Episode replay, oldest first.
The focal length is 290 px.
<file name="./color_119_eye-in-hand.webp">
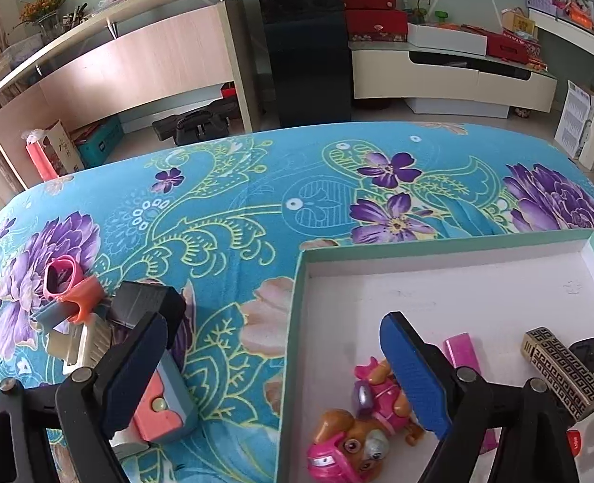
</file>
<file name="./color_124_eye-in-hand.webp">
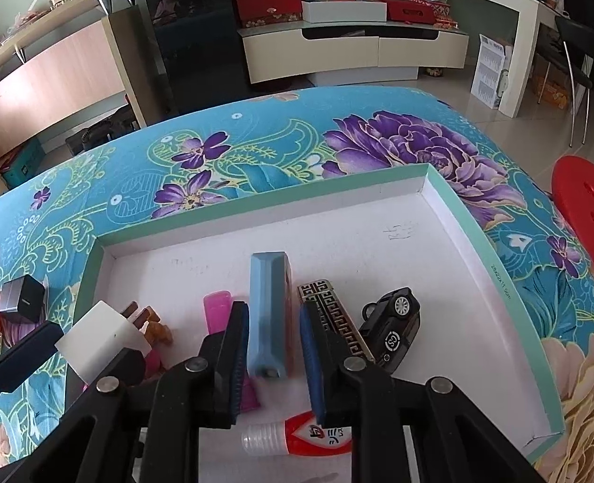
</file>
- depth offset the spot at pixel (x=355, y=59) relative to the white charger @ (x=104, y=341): 1.045 metres.
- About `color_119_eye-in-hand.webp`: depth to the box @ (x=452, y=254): 0.190 metres.
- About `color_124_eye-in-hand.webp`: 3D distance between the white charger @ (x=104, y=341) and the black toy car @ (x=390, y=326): 0.145 metres.
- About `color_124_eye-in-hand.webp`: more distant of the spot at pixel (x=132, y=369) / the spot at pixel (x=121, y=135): The spot at pixel (x=121, y=135).
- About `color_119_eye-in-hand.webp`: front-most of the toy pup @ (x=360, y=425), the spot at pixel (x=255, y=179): The toy pup @ (x=360, y=425).
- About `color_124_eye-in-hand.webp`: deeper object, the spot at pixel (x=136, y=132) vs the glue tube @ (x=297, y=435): The spot at pixel (x=136, y=132).
